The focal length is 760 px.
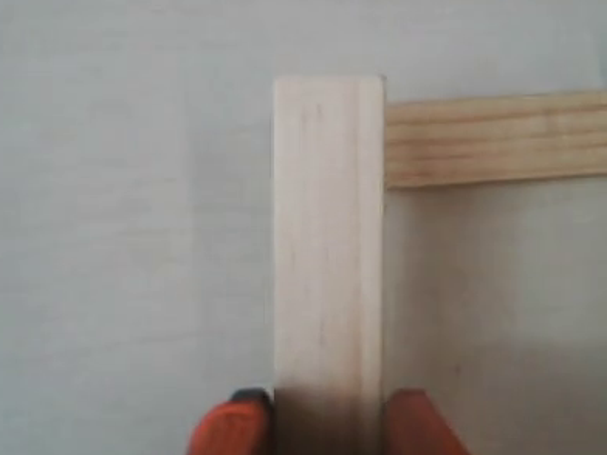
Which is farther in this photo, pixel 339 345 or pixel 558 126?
pixel 558 126

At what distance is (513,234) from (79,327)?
0.090 meters

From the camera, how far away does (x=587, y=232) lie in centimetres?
16.3

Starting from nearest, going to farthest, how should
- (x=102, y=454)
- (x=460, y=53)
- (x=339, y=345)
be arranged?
1. (x=339, y=345)
2. (x=102, y=454)
3. (x=460, y=53)

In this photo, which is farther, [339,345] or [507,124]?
[507,124]

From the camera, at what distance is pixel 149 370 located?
0.147 metres

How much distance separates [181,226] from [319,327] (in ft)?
0.174

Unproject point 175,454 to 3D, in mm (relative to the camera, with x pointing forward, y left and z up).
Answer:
(145, 24, -43)

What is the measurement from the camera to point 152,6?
15.8 cm

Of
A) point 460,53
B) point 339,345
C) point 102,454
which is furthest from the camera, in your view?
point 460,53

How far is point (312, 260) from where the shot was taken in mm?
109

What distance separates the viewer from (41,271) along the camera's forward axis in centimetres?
14.7

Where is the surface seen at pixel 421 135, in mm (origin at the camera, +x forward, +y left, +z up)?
(157, -24, 19)

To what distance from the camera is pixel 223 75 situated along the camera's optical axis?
0.518 ft

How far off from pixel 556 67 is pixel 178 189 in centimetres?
8.7

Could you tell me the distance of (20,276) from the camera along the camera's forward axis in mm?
146

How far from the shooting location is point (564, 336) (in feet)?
0.525

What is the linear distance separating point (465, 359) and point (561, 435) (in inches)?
1.00

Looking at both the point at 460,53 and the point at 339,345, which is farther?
the point at 460,53

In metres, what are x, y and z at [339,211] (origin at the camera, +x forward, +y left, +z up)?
(0.109, -0.005, 0.002)

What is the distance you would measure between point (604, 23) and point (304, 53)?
0.228 ft

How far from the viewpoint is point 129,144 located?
0.153 m

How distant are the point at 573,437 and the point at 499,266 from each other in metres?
0.038
